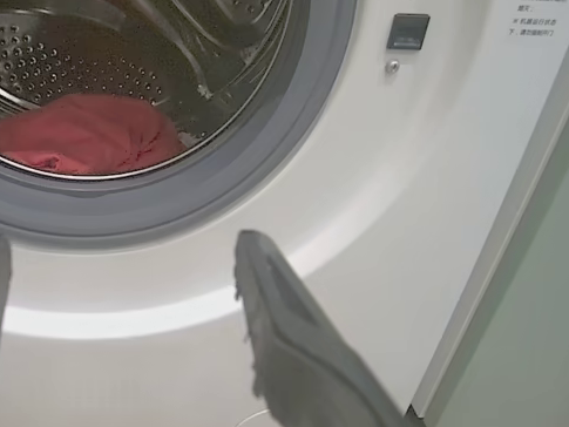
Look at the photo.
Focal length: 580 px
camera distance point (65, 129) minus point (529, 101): 0.142 m
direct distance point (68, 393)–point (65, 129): 0.254 m
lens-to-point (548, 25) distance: 0.376 m
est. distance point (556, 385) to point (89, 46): 0.607 m
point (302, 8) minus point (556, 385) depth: -0.264 m
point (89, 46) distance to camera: 0.664 m
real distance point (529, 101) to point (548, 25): 0.050 m
